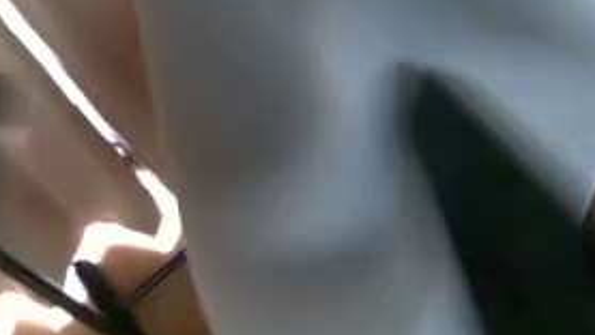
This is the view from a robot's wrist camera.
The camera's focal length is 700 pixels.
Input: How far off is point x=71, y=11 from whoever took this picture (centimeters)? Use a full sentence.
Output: The depth of point x=71, y=11 is 74.7 cm.
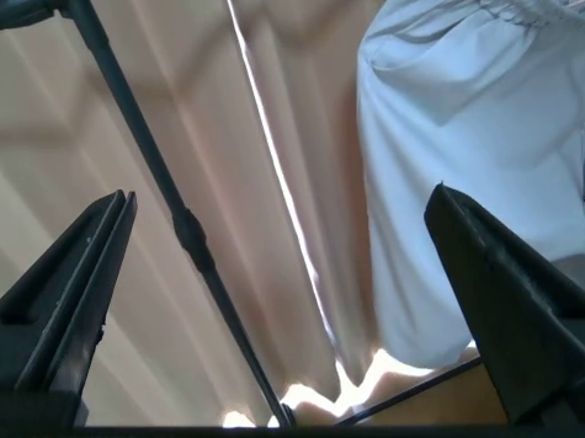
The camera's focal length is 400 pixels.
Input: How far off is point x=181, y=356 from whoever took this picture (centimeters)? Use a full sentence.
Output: The depth of point x=181, y=356 is 89.6 cm.
